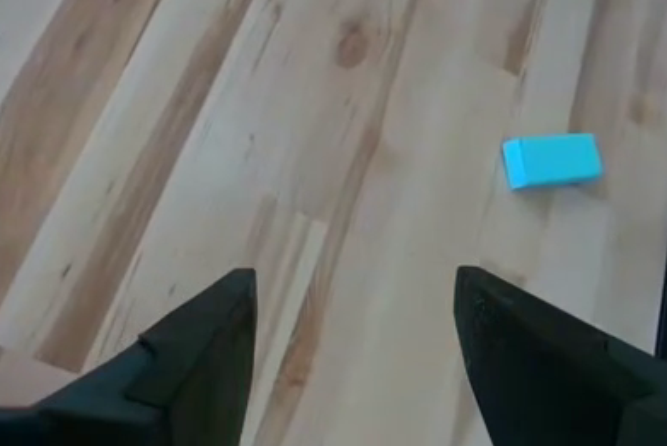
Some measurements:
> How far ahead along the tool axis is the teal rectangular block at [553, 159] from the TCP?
0.23 metres
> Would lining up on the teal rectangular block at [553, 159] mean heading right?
yes
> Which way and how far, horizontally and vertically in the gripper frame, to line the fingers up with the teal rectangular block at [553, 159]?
right: 0.14 metres, then down: 0.04 metres
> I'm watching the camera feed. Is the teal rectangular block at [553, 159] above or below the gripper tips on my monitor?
above
